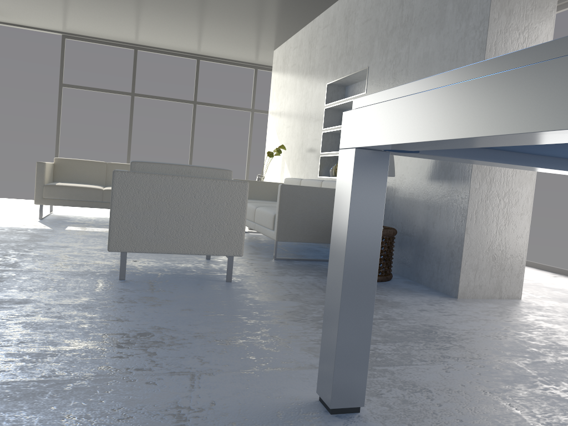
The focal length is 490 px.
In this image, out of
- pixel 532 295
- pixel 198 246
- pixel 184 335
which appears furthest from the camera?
pixel 532 295

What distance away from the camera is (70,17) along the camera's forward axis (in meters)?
6.45

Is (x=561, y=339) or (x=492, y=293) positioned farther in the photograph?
(x=492, y=293)

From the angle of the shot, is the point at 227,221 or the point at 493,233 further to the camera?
the point at 493,233

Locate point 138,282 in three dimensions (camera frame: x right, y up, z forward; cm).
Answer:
(-79, -38, 267)

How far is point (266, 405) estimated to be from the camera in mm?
1345

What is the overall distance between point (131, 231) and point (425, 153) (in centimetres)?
183

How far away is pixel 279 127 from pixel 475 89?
595cm

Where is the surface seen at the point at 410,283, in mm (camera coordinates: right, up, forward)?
(863, -478, 3348)

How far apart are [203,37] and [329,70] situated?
2.50 m

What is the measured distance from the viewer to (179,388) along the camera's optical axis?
140 centimetres

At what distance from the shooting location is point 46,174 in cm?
511

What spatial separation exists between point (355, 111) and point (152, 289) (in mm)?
1660

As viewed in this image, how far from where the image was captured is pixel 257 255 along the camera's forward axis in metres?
3.97

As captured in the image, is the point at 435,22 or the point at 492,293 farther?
the point at 435,22

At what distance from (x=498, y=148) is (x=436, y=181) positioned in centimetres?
197

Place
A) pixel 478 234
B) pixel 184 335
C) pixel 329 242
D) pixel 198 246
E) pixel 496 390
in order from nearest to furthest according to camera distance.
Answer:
pixel 496 390, pixel 184 335, pixel 198 246, pixel 478 234, pixel 329 242

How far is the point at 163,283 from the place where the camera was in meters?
2.70

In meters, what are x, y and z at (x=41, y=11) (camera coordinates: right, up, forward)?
(-3.11, 2.58, 6.31)

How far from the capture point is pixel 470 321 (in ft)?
8.06

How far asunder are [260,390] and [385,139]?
813 mm

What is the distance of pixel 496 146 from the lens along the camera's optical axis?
0.94 meters

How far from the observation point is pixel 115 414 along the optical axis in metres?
1.23
